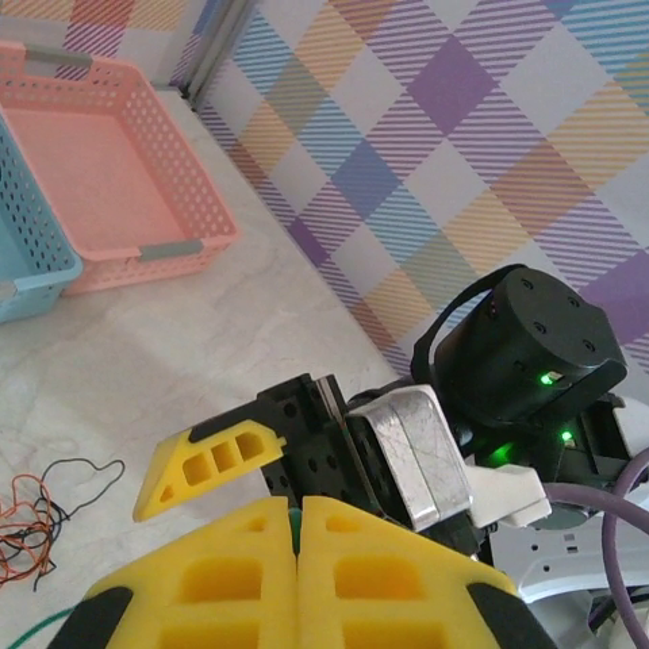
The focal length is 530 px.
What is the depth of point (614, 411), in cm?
31.2
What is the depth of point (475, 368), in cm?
24.4
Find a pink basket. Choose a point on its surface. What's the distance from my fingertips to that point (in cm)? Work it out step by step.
Where the fingertips would meet: at (296, 527), depth ≈ 9.3 cm
Pink basket: at (139, 208), depth ≈ 66.7 cm
Ahead = object depth − fingertip depth = 66.7 − 9.3 = 57.4 cm
Right of the fingertips ≈ -19.3 cm
Down from the fingertips ≈ -18.3 cm
Total distance = √(ahead² + right² + down²) = √(57.4² + (-19.3)² + (-18.3)²) = 63.3 cm
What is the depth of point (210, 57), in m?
0.860
